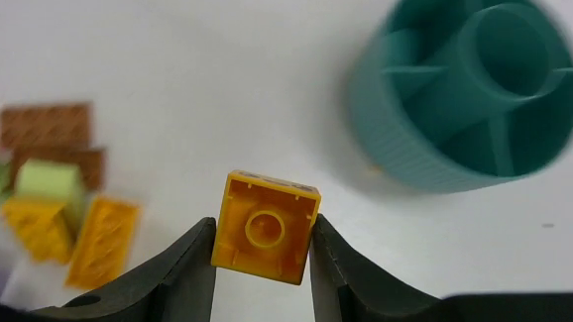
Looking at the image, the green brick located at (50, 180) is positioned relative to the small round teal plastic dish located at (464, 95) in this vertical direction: down.
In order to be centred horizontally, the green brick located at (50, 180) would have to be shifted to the right.
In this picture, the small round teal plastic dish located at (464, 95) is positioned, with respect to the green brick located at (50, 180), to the right.
